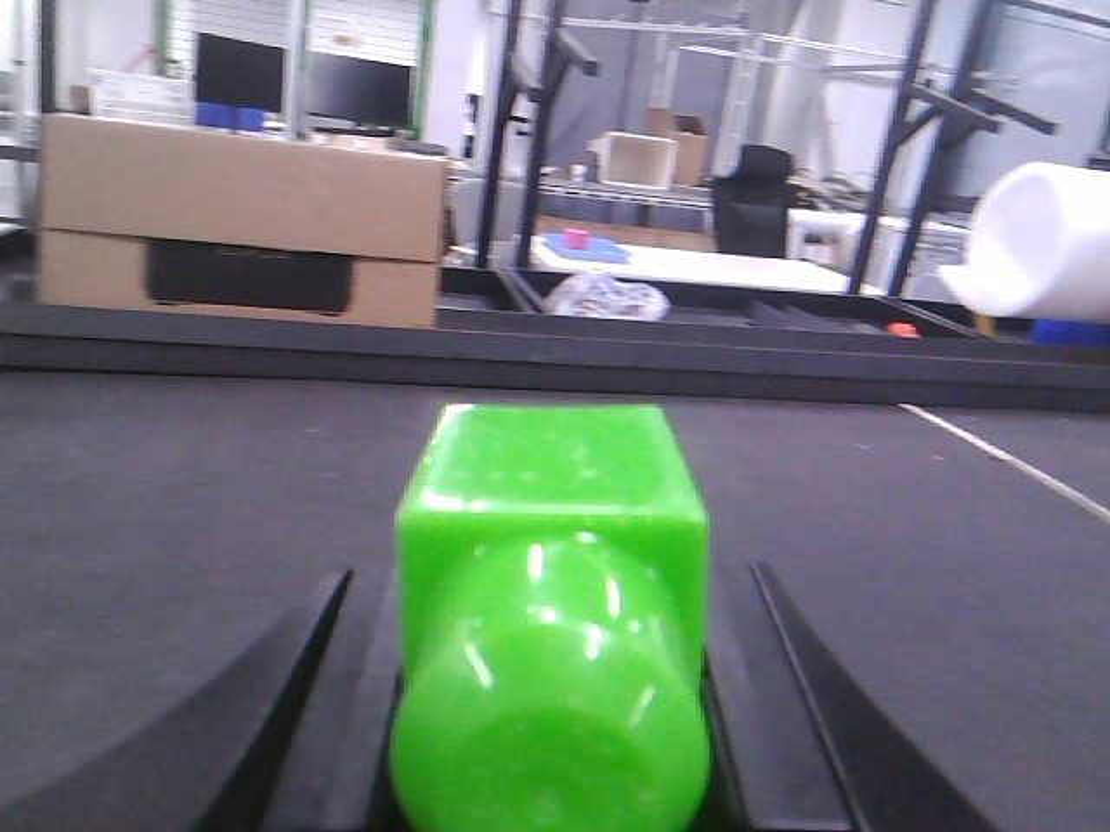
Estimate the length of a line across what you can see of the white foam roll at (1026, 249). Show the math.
Actual span ≈ 30.6 cm
Endpoints: (1022, 316), (1032, 162)
Apparent span = √((1032 − 1022)² + (316 − 162)²) = 154 px
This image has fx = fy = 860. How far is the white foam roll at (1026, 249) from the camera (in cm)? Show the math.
Depth = focal length × actual span / apparent span = 860 × 30.6 / 154 = 170.9 cm
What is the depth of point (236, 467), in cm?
81.1
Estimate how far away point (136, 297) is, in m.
0.990
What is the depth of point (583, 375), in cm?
113.6
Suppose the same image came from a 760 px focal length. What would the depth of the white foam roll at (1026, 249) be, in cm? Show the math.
Depth = focal length × actual span / apparent span = 760 × 30.6 / 154 = 151.0 cm
